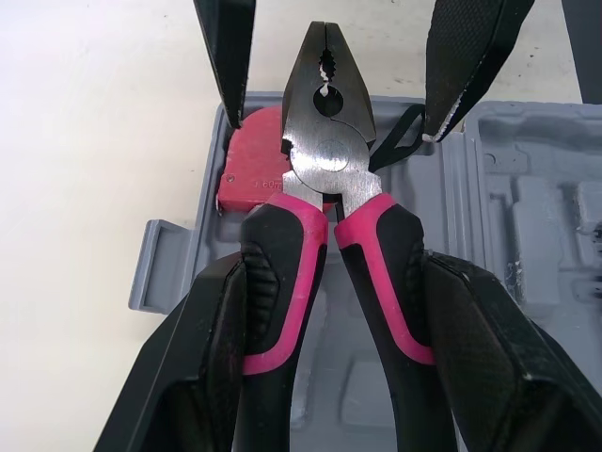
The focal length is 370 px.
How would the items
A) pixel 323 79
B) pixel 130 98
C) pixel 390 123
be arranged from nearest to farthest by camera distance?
pixel 323 79 < pixel 390 123 < pixel 130 98

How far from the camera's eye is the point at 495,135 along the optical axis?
0.623 feet

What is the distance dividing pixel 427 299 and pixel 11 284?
21.5cm

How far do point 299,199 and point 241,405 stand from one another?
0.151 ft

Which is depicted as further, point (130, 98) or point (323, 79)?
point (130, 98)

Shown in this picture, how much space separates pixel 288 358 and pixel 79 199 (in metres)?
0.18

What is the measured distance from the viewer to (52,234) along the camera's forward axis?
0.20m

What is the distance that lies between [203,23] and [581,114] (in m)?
0.19

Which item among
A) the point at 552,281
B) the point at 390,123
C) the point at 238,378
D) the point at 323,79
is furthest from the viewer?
the point at 390,123

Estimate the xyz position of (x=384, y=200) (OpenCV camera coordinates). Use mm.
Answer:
(19, -7, 89)

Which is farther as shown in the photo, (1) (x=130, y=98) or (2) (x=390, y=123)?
(1) (x=130, y=98)

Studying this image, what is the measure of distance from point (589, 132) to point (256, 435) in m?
0.21

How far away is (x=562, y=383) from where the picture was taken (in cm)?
5.2

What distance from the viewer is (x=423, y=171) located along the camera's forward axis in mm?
184

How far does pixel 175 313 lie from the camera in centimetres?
6.5

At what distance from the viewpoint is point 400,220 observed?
0.09 m

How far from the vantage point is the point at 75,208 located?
0.676ft

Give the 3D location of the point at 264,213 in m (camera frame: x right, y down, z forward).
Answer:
(-0.009, -0.003, 0.085)

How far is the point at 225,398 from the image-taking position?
2.49 inches

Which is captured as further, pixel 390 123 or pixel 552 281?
pixel 390 123

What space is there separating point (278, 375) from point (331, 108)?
0.07m

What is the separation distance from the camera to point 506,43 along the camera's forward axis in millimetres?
87

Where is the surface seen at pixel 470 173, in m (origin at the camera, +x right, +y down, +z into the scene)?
(0.080, -0.026, 0.176)
